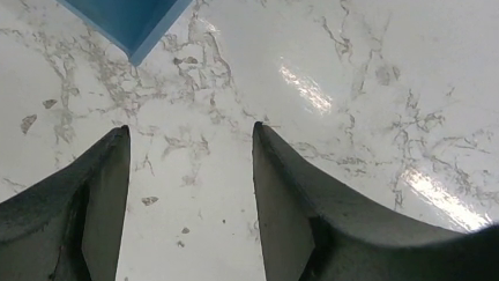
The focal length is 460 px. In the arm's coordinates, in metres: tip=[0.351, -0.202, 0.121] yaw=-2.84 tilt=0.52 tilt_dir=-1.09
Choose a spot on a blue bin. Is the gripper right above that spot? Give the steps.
Blue bin: pixel (133, 0)
Spot straight below the gripper: (212, 40)
Gap right in the image: about -0.034 m
Gap up in the image: about 0.028 m
Image right, in the arm's axes = (cos(yaw), sin(yaw)) = (cos(-2.84), sin(-2.84)) = (-0.955, -0.297)
Image up, in the arm's axes = (-sin(yaw), cos(yaw)) = (0.297, -0.955)
Move = gap right * image right + gap up * image up = -0.034 * (-0.955, -0.297) + 0.028 * (0.297, -0.955) = (0.041, -0.017) m
Target = tip + move = (0.351, -0.202) + (0.041, -0.017) = (0.392, -0.219) m
Length of the move = sqrt(0.041^2 + (-0.017)^2) = 0.044 m
Lined up (within 0.02 m)? 0.044 >= 0.02, so no
